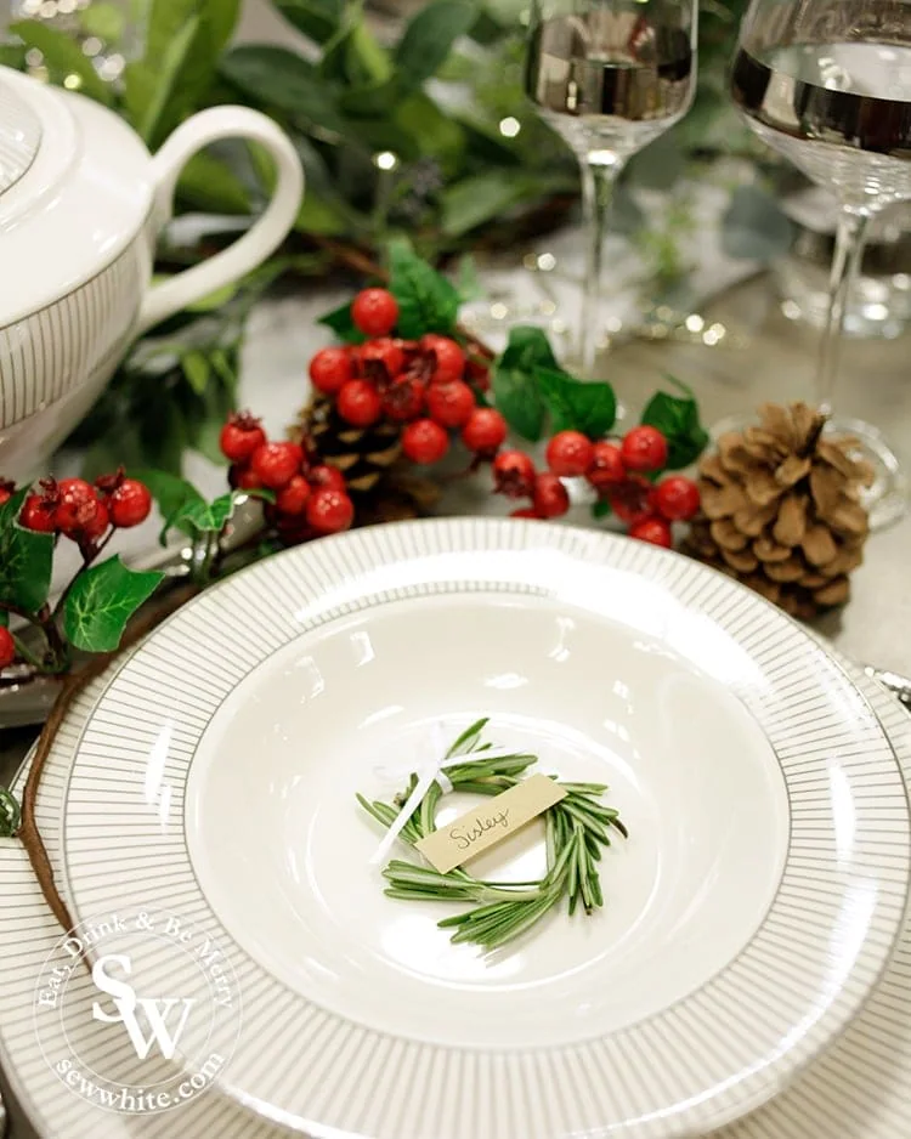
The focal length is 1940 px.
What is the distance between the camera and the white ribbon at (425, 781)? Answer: Estimated at 54.3 cm.
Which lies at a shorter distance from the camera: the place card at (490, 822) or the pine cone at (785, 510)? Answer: The nearer one is the place card.
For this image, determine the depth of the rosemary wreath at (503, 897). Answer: Approximately 51.6 cm.
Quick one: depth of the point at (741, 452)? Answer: The depth is 64.9 cm.
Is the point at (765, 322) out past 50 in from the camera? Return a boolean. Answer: false
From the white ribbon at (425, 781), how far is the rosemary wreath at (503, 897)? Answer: ~4.4 cm
